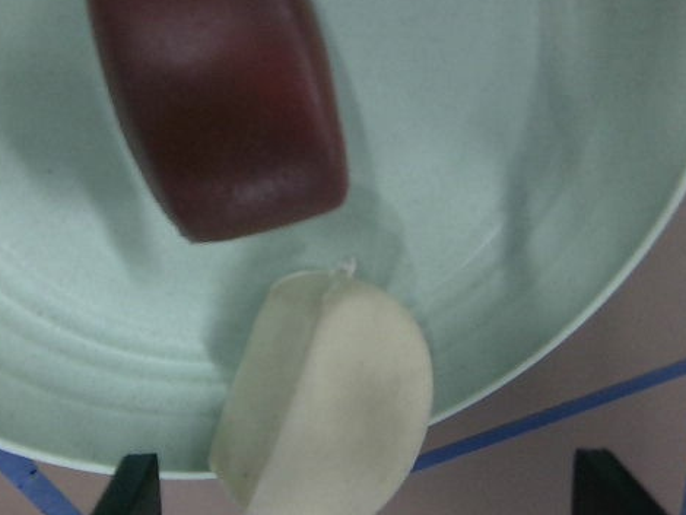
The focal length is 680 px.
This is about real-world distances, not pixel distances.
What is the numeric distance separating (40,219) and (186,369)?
0.061m

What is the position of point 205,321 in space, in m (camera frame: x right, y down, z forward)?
(-0.038, 0.018, 0.185)

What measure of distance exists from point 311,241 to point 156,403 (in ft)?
0.207

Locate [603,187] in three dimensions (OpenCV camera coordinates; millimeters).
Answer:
(67, -18, 175)

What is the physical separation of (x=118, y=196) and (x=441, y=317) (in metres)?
0.098

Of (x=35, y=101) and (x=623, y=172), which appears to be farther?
(x=623, y=172)

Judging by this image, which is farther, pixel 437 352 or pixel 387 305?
pixel 437 352

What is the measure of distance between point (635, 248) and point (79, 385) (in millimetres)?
148

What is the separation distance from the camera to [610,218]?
17.7 centimetres

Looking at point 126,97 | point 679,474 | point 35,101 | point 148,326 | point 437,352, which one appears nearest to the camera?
point 126,97

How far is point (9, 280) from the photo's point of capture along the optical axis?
0.520 feet

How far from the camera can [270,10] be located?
0.329 ft

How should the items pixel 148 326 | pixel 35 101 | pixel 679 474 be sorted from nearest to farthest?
pixel 35 101
pixel 148 326
pixel 679 474

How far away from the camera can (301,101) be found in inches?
4.27

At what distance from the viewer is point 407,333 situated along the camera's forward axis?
0.556ft

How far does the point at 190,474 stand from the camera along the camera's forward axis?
0.186 metres

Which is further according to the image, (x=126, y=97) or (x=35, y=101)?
(x=35, y=101)

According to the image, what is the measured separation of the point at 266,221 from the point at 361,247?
6.0 centimetres

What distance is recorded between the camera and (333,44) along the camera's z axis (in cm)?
14.6

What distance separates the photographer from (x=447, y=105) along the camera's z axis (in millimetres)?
163

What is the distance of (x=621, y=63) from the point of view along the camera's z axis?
0.518 feet

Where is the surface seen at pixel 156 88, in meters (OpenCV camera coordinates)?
(-0.029, -0.026, 0.102)

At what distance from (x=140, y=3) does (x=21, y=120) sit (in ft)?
0.186
